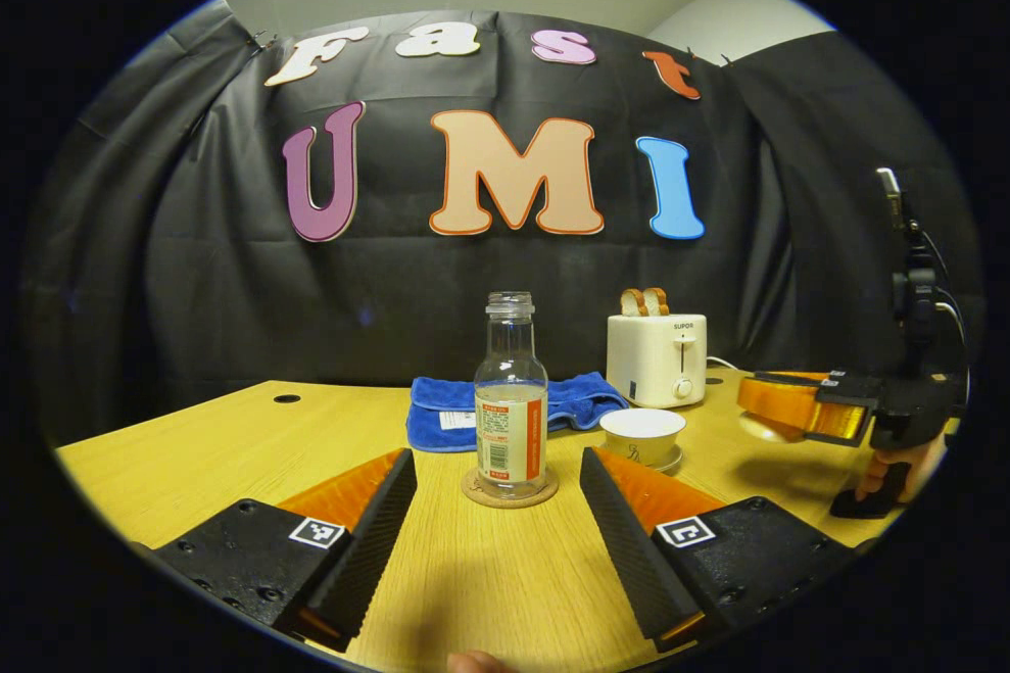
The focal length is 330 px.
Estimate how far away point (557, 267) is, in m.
0.644
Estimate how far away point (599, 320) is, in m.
0.662
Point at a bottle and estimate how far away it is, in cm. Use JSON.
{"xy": [511, 380], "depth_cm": 25.5}
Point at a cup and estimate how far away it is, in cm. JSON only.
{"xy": [642, 429], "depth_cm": 28.2}
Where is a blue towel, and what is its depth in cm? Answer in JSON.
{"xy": [583, 395], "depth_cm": 46.2}
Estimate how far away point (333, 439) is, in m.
0.383
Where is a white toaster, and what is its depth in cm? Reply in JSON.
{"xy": [656, 373], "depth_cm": 44.8}
